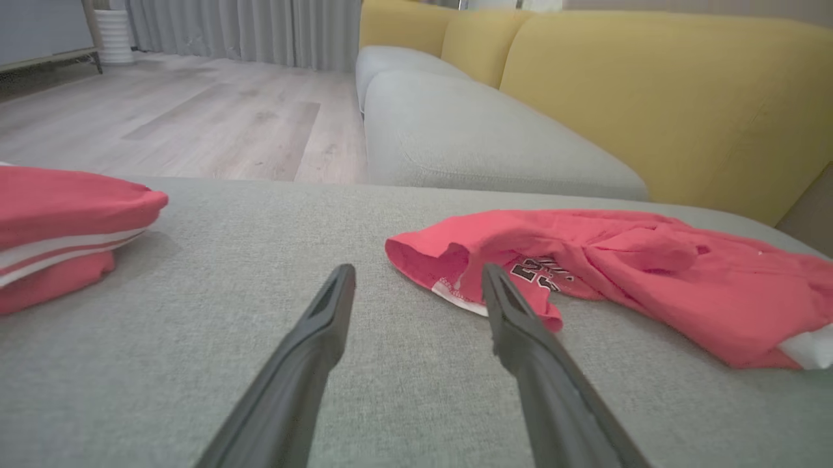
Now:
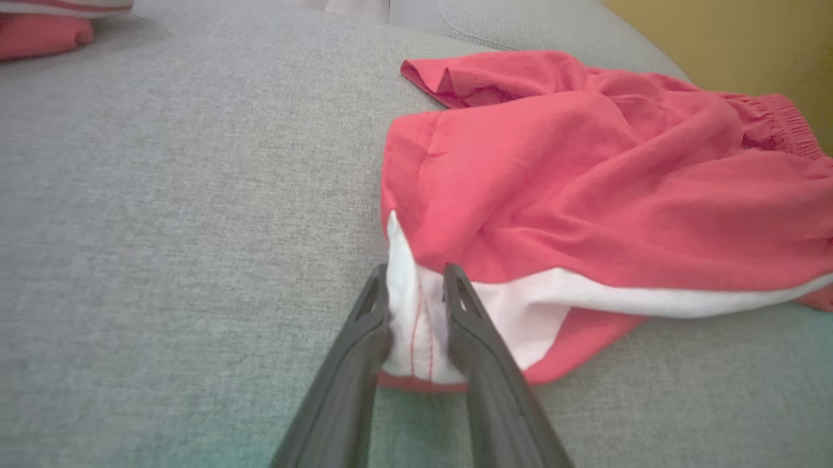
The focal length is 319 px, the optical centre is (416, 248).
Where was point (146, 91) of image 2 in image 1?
[163, 321]
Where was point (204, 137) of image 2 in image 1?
[214, 364]
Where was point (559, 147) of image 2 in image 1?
hidden
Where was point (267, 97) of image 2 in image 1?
[264, 308]
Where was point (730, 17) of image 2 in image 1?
[652, 116]
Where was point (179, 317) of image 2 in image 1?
out of view
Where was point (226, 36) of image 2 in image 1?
[227, 241]
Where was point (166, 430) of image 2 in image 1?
out of view
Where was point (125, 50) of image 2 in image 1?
[142, 275]
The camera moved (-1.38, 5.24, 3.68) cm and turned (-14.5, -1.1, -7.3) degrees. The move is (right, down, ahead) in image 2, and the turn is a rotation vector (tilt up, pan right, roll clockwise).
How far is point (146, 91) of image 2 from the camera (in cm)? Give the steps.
In image 1: (163, 321)
Lens distortion: too large to triangulate
Depth ≈ 14.6 cm
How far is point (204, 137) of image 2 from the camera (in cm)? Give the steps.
In image 1: (214, 364)
Lens distortion: small
With the camera's turn undone = (214, 364) rotated by (14.5, 1.1, 7.3) degrees = (224, 254)
Disparity in y = 254 − 137 = 117 px
Pixels from centre = 254 − 248 = 6 px
Depth = (focal length × move down − pixels from centre × move ahead) ÷ disparity = (319 × 5.24 − 6 × 3.68) ÷ 117 = (1671.56 − 22.08) ÷ 117 = 1649.48 ÷ 117 = 14.1 cm
